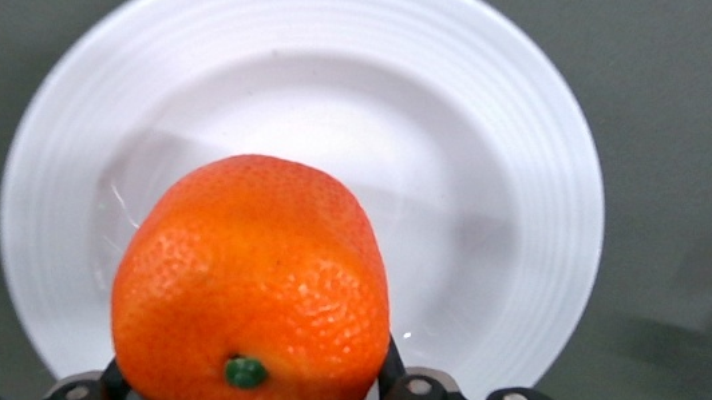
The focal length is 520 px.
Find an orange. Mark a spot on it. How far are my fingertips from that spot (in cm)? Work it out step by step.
Where the fingertips would meet: at (264, 362), depth ≈ 16.4 cm
Orange: at (249, 293), depth ≈ 10.8 cm
Forward = object depth - fingertip depth = 10.8 - 16.4 = -5.6 cm
Right of the fingertips ≈ 0.0 cm
Down from the fingertips ≈ -3.6 cm
Distance = sqrt(forward^2 + right^2 + down^2) = sqrt((-5.6)^2 + 0.0^2 + (-3.6)^2) = 6.7 cm
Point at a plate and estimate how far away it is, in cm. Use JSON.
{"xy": [351, 66], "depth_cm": 18.0}
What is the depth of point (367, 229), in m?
0.146
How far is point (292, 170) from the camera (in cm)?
14.1
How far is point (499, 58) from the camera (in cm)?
17.5
